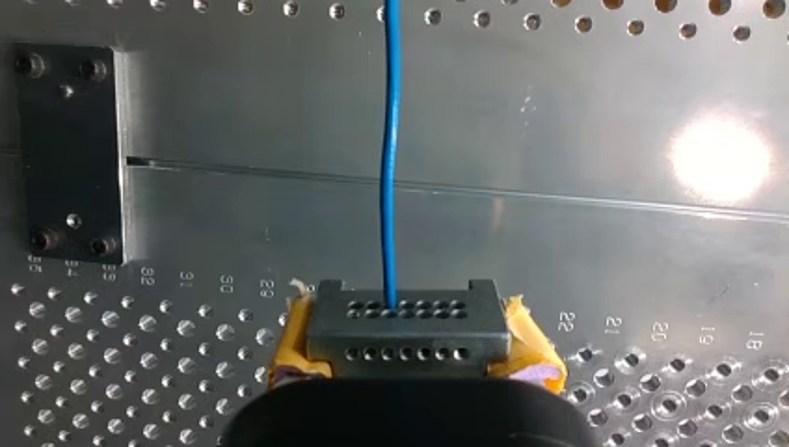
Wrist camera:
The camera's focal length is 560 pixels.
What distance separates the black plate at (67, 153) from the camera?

26.1cm.

